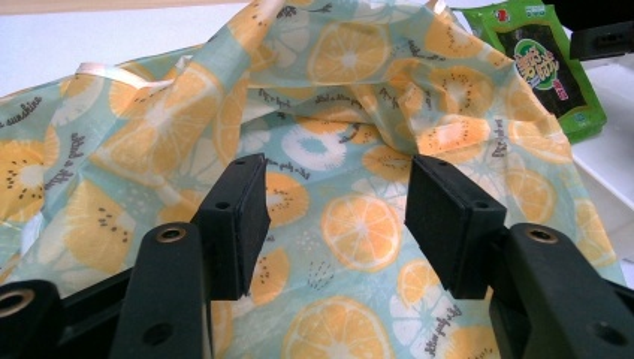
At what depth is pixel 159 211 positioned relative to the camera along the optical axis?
0.117m

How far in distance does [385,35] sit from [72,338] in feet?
0.607

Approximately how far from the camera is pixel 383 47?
7.50 inches

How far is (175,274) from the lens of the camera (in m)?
0.062

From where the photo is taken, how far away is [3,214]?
156mm

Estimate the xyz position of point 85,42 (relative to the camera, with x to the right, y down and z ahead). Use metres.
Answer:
(-0.197, -0.117, 0.273)

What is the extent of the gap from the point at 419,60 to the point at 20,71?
28.7cm

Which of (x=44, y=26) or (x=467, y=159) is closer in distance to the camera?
(x=467, y=159)

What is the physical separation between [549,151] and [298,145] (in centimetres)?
15.7

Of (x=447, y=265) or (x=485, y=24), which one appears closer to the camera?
(x=447, y=265)

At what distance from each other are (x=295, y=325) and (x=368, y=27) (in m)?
0.156

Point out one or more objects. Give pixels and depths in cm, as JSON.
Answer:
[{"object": "packet", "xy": [549, 66], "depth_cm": 29.5}, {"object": "bag", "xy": [358, 112], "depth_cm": 25.4}]

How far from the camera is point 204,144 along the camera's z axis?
0.129 m

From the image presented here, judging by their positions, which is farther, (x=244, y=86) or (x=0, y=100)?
(x=0, y=100)

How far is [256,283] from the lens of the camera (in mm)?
167

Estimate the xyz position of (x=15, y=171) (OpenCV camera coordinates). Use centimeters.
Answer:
(-15.4, -0.4, 16.5)

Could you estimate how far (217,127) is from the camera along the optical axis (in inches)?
5.40

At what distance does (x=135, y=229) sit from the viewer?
0.108 metres
